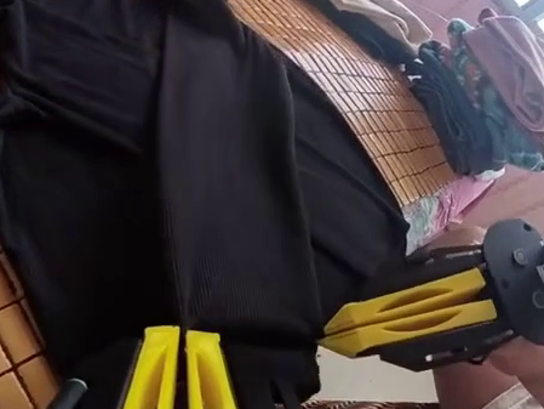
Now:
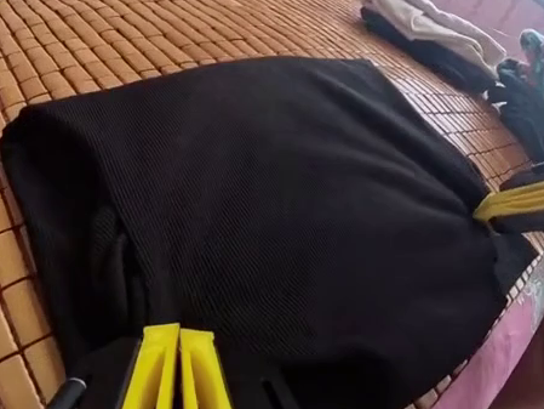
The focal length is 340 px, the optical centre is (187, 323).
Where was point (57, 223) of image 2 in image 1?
[11, 123]
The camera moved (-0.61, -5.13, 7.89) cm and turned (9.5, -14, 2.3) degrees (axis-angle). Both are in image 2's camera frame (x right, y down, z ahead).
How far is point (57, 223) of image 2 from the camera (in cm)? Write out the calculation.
In image 1: (11, 123)
Lens distortion: too large to triangulate
Depth ≈ 19.1 cm
